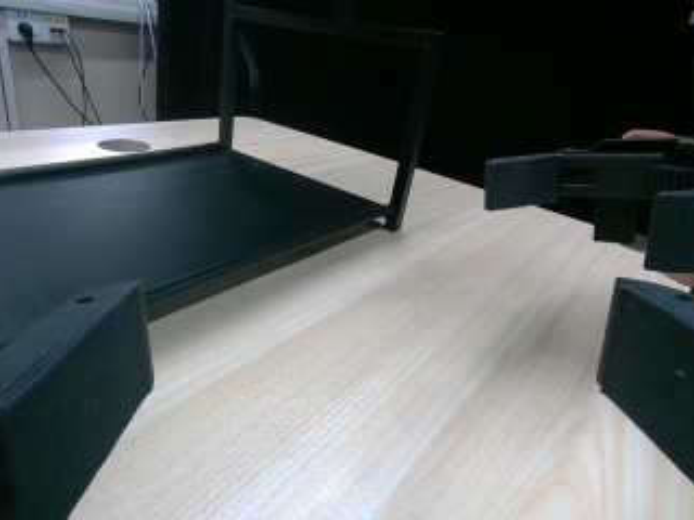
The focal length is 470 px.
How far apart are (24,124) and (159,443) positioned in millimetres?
1629

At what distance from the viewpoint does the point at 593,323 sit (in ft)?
0.995

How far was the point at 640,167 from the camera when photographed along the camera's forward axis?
208mm

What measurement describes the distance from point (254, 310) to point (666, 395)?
200 millimetres

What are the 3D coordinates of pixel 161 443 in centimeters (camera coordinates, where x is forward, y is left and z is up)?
(16.5, 6.6, -6.5)

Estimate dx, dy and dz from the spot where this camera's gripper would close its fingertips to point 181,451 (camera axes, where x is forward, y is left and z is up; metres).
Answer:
(0.050, 0.065, -0.060)

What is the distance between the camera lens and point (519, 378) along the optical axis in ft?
0.779

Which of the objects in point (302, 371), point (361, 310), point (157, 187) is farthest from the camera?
point (157, 187)

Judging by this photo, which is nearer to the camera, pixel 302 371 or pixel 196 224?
pixel 302 371

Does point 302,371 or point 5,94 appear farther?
point 5,94

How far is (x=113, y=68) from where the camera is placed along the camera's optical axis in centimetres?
157.3

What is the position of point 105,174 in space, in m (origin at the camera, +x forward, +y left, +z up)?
(0.363, 0.189, 0.067)

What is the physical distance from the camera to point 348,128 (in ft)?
4.125

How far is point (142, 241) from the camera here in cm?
27.8

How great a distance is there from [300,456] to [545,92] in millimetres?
982

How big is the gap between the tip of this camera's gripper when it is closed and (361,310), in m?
0.157

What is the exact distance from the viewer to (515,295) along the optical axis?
32.1 cm

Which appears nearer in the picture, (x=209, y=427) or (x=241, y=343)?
(x=209, y=427)

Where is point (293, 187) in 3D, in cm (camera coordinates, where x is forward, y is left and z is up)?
(40.8, 4.6, 6.3)

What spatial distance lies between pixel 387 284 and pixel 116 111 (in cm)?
166.0

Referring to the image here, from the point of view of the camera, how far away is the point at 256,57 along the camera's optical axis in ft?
4.621

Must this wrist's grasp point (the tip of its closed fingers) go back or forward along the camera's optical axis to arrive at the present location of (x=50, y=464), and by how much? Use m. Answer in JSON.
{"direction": "back", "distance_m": 0.055}

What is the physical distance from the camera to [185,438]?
0.555 feet

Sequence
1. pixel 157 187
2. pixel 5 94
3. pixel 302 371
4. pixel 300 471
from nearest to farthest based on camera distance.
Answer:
pixel 300 471 → pixel 302 371 → pixel 157 187 → pixel 5 94

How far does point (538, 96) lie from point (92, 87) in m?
1.387

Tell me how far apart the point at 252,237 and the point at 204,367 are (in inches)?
4.72

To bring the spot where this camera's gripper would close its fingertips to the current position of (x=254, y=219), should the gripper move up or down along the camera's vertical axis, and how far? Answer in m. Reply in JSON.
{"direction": "up", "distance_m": 0.036}
